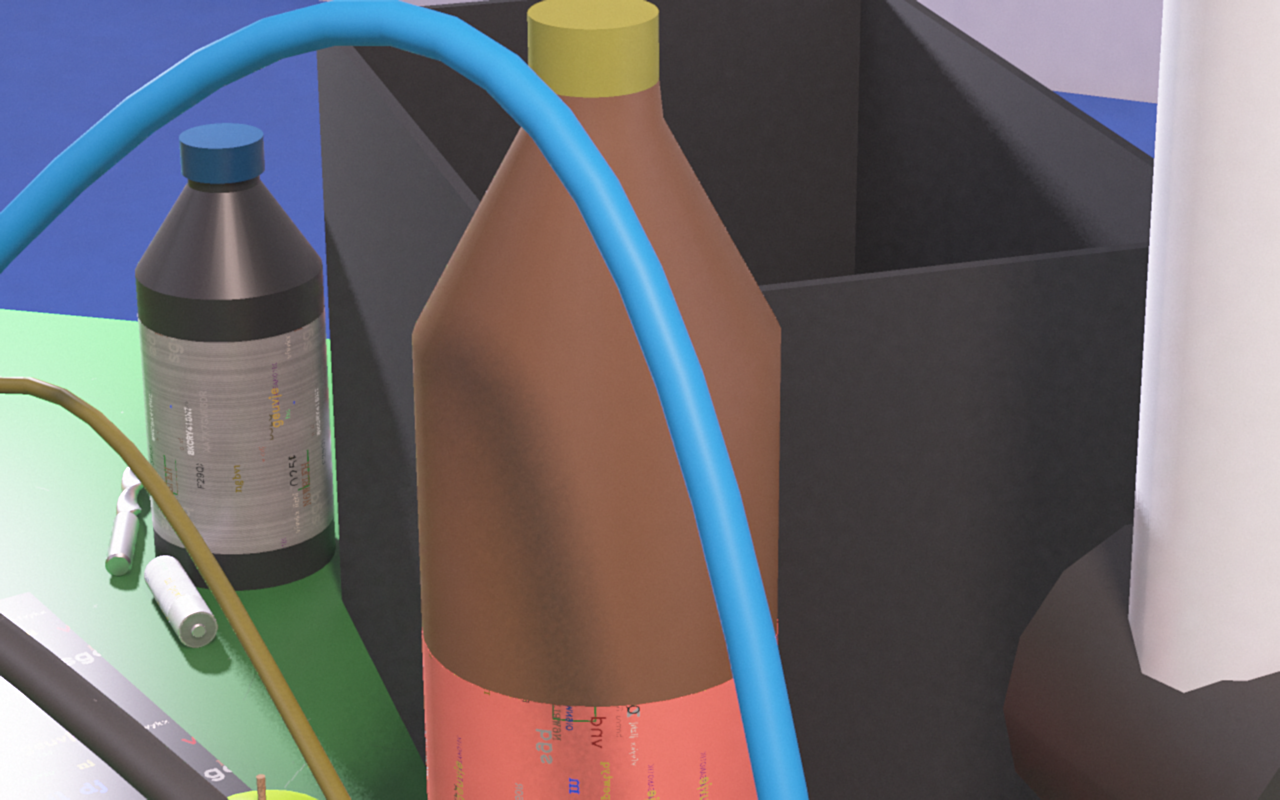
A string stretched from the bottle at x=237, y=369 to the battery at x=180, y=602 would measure 3.4 inches.
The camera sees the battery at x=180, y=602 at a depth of 43.6 inches.
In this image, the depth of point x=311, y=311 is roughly 44.3 inches.
